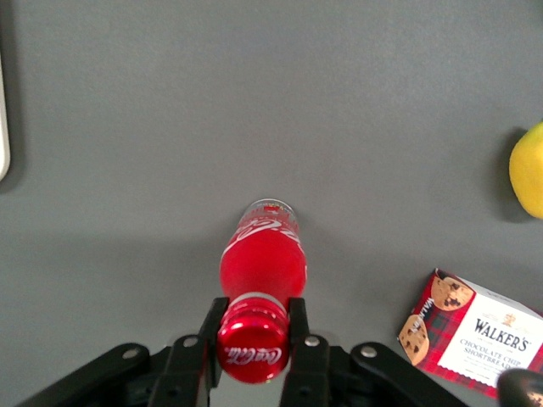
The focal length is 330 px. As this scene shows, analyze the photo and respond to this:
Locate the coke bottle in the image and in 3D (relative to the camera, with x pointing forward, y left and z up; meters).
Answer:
[262, 264], at (0.170, 0.007, -0.031)

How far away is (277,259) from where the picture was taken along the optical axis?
0.575 ft

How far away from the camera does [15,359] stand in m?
0.323

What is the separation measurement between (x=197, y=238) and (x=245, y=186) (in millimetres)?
66

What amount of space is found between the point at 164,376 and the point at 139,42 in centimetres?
27.3

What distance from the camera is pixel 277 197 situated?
296mm

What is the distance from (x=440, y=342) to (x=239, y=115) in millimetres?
261

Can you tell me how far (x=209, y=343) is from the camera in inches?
4.52

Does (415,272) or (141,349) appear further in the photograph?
(415,272)

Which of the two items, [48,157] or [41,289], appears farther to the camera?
[41,289]

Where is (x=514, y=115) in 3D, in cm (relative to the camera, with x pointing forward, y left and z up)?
(28.4, -21.0, 7.8)

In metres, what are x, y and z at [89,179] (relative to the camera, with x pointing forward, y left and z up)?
(0.292, 0.167, 0.022)

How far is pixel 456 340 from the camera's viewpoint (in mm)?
278

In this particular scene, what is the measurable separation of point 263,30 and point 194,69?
0.218 ft

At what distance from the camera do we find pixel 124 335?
319mm

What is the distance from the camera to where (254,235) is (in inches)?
7.54

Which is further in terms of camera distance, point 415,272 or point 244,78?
point 415,272

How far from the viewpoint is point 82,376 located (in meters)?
0.092
